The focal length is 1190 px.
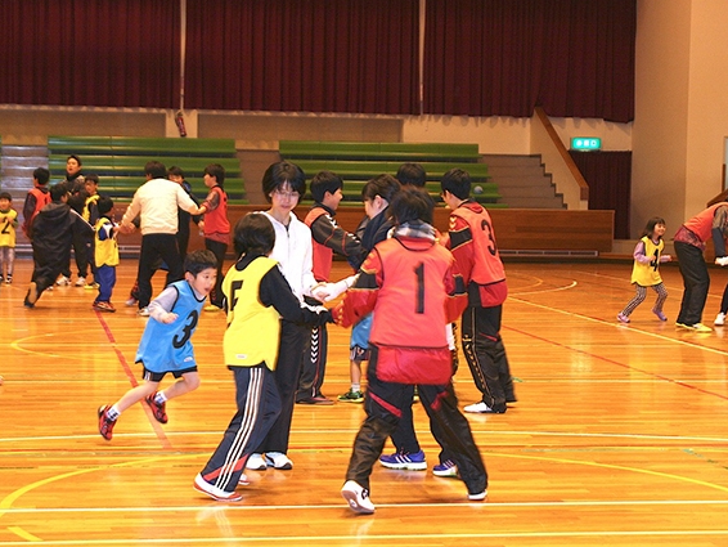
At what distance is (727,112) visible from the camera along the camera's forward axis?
2366 centimetres

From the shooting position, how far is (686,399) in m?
8.20

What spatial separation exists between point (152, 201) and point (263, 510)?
7.61 meters

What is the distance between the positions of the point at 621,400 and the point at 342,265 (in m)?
13.4

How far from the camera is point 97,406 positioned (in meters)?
7.59

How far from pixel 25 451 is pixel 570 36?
872 inches

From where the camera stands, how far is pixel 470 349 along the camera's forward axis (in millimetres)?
7621

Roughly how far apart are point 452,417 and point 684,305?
799 centimetres

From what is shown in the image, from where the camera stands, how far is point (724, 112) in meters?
23.7

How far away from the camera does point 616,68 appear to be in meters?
26.5

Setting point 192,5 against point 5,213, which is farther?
point 192,5

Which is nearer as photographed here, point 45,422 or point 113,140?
point 45,422

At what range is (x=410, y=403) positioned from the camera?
532 centimetres

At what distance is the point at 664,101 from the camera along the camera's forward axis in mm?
24951

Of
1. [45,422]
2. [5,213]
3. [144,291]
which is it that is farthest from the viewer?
[5,213]

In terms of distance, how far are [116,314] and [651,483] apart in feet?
27.6

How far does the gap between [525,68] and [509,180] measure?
2617mm

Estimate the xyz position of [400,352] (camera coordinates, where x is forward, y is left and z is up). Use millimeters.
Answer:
(5002, -155, -331)

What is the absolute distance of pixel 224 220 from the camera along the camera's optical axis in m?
12.9

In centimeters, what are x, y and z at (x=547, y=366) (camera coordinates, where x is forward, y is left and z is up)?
(982, -152, -77)

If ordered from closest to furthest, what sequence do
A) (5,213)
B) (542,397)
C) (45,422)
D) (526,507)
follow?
(526,507), (45,422), (542,397), (5,213)

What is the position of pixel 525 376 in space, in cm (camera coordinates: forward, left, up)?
(924, -126, -80)

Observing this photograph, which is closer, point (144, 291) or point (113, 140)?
point (144, 291)
